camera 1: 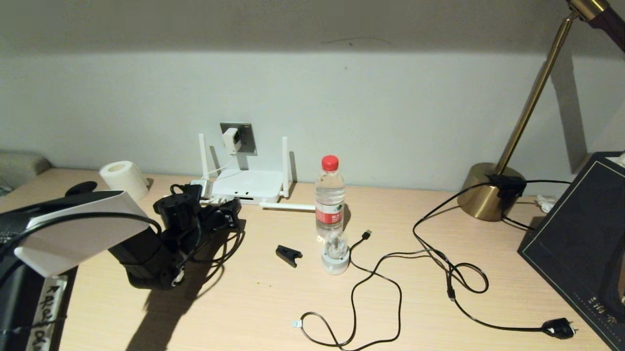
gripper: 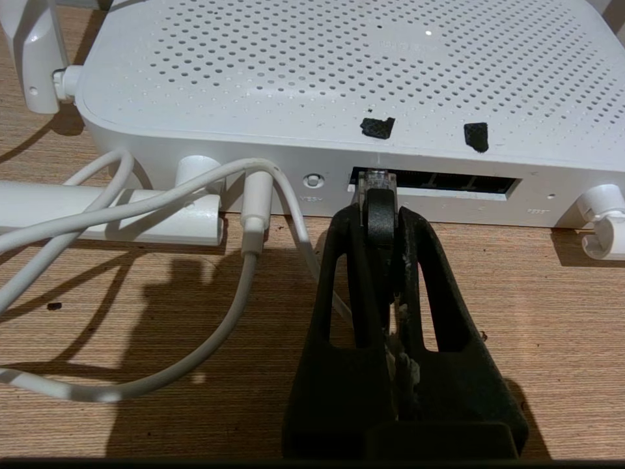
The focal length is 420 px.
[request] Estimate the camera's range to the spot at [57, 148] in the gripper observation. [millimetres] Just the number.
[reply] 156
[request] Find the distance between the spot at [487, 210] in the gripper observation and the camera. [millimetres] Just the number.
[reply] 147
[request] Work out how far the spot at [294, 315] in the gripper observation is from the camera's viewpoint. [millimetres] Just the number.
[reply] 129
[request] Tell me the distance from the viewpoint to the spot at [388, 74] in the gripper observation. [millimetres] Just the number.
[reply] 140
